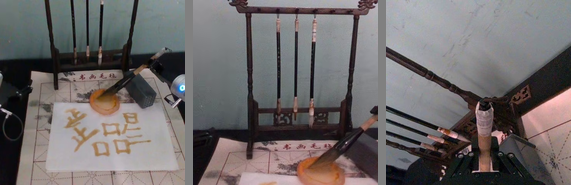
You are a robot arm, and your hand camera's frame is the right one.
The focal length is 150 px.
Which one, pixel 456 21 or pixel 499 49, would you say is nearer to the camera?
pixel 456 21

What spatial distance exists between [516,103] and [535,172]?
0.162 m

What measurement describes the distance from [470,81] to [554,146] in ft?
0.760

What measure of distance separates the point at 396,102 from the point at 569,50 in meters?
0.462

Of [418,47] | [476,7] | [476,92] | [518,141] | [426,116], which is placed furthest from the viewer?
[426,116]

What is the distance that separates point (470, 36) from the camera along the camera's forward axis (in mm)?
296

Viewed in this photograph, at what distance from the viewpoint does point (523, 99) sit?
13.09 inches

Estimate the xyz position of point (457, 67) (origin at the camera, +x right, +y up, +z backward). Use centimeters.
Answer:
(-4.9, 5.8, -35.1)

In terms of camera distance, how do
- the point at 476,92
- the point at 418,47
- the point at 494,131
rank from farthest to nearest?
the point at 476,92 > the point at 494,131 > the point at 418,47

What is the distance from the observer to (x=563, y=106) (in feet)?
0.812

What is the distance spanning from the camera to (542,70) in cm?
33.0

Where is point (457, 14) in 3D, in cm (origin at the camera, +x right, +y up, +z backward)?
(-3.6, 13.7, -26.6)

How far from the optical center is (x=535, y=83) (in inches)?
12.89

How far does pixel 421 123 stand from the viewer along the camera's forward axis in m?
0.284

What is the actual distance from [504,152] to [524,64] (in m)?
0.202

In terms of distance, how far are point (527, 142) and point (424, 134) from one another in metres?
0.206

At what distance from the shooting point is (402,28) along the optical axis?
0.285m

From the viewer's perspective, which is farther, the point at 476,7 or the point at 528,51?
the point at 528,51

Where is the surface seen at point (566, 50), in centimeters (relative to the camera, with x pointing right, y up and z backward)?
(17.5, 8.4, -30.0)

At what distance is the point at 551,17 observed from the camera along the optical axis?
0.266 meters

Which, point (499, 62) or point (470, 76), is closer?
point (499, 62)

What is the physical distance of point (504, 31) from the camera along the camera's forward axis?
11.32 inches

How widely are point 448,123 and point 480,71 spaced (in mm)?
258
